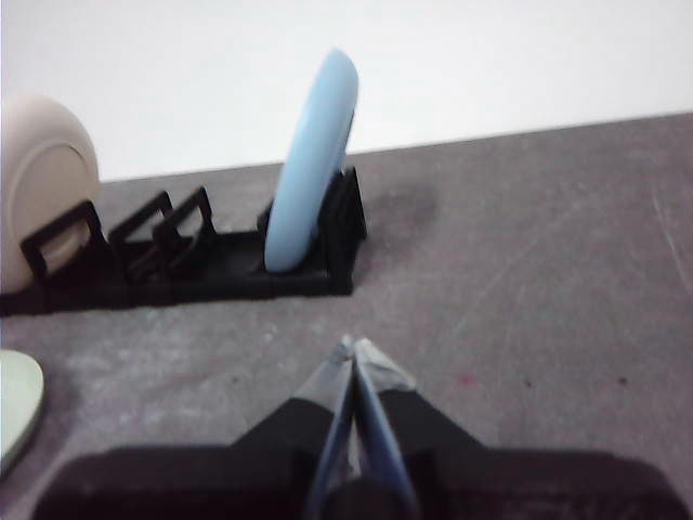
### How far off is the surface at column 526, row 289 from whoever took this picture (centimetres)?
38.5 centimetres

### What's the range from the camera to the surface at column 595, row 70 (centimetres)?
68.4 centimetres

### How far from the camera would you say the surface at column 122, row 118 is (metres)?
0.807 metres

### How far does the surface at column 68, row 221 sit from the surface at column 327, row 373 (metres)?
0.488 metres

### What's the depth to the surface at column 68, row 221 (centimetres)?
49.9 centimetres

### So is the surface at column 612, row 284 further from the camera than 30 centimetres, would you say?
Yes

